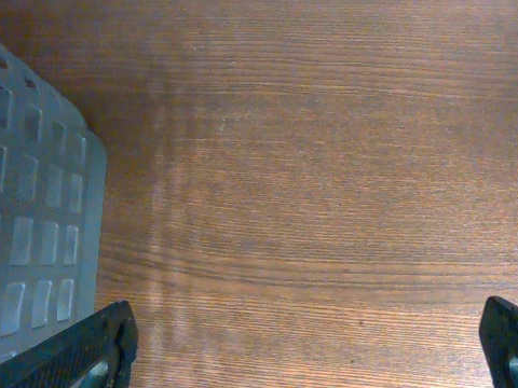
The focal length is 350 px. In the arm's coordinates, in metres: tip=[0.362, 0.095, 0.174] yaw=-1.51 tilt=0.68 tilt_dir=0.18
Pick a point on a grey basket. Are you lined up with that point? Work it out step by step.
Grey basket: pixel (35, 154)
Spot straight below the gripper: (330, 289)
Error right in the image ≈ -0.180 m
Error up in the image ≈ 0.081 m
Image right, in the arm's axes = (cos(yaw), sin(yaw)) = (cos(-1.51), sin(-1.51)) = (0.061, -0.998)
Image up, in the arm's axes = (-sin(yaw), cos(yaw)) = (0.998, 0.061)
Move = error right · image right + error up · image up = -0.180 · (0.061, -0.998) + 0.081 · (0.998, 0.061) = (0.070, 0.185) m
Goal = tip + move = (0.362, 0.095) + (0.070, 0.185) = (0.432, 0.280) m
Length of the move = √(0.070² + 0.185²) = 0.198 m
Lined up (within 0.02 m)? 0.198 ≥ 0.02, so no
